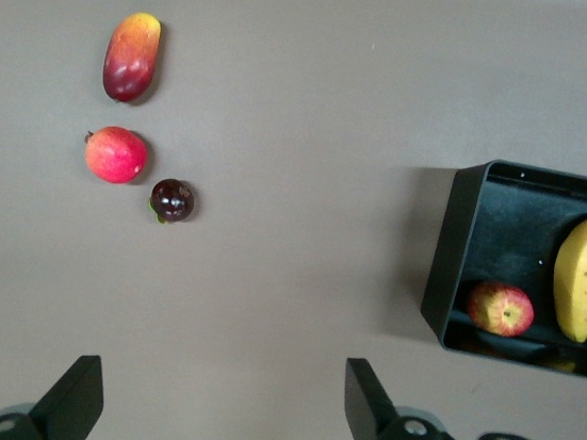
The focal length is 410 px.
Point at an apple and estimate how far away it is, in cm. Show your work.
Pixel: (501, 308)
Edge pixels: (493, 334), (507, 285)
Apparent span = sqrt((507 - 493)^2 + (334 - 285)^2) = 51 px
Physical span ≈ 6.9 cm
Distance = focal length * physical span / apparent span = 410 * 6.9 / 51 = 55.5 cm
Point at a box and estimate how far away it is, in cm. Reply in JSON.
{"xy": [454, 262], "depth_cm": 52.2}
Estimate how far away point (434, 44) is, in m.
0.56
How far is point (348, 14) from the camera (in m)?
0.57
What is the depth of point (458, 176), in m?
0.57
